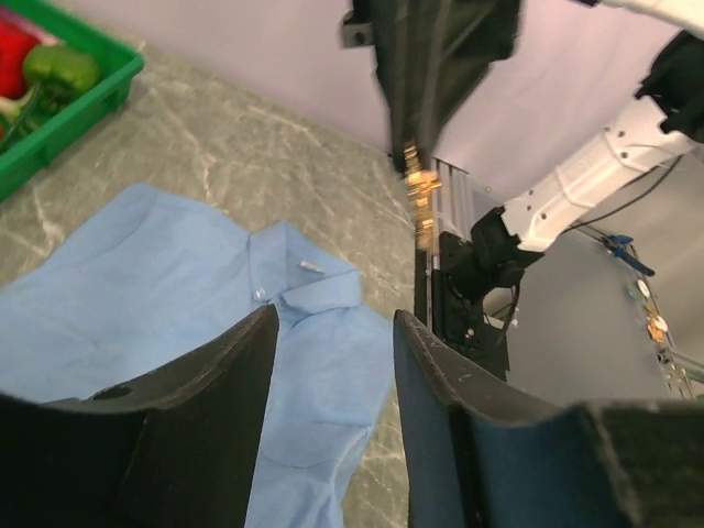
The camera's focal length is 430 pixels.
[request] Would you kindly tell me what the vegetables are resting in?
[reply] In a green basket
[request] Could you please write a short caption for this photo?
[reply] A robot's gripper hovers over a collared blue shirt laid on a marbled tabletop.
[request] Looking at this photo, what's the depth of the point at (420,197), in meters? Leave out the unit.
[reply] 0.145
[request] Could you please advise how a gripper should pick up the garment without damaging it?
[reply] Pinch a fold of the fabric gently and lift it slowly so it doesn't snag or stretch.
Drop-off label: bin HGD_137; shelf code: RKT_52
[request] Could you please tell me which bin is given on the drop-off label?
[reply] The drop-off label gives bin HGD_137.
